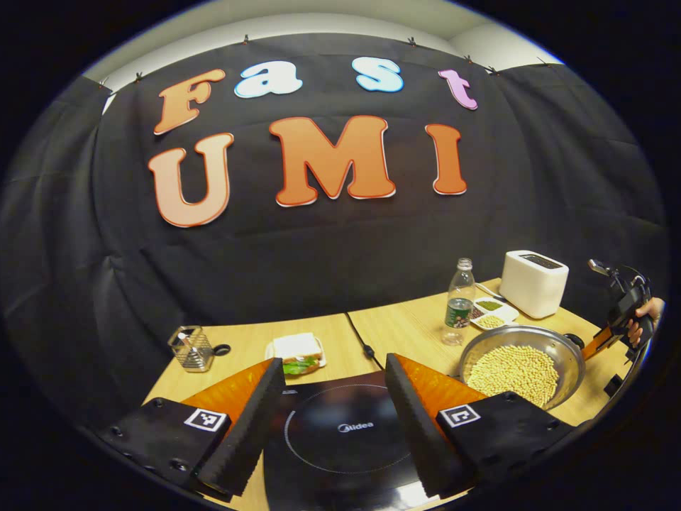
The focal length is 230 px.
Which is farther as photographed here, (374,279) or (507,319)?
(374,279)

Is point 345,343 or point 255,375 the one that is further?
point 345,343

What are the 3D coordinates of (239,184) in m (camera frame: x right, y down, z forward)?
(-0.275, -0.223, 0.547)

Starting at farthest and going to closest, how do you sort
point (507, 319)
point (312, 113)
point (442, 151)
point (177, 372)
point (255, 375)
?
point (442, 151) > point (312, 113) > point (507, 319) > point (177, 372) > point (255, 375)

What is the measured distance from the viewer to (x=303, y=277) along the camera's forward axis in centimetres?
68.1

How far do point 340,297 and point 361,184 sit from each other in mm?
408

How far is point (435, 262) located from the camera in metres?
0.760

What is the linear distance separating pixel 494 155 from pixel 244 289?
109.4 cm

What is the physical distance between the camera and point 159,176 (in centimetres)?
47.9

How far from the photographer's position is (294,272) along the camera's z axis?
669 millimetres

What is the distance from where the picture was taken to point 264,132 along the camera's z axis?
0.524 m

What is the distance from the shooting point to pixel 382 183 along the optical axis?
625 millimetres

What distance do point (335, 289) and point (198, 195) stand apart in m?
0.536

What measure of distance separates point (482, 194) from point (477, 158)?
0.155 metres

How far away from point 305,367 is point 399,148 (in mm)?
702

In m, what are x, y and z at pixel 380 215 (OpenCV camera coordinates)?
(0.121, -0.136, 0.656)

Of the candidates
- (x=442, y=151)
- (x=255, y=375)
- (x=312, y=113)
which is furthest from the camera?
(x=442, y=151)

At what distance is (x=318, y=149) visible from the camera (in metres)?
0.562

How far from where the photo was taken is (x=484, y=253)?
799 mm

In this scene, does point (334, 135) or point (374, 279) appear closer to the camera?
point (334, 135)

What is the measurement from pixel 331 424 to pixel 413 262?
0.617 m

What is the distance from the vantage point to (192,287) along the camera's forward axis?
0.621 m

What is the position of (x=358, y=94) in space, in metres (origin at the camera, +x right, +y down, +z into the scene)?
(0.071, -0.591, 0.547)
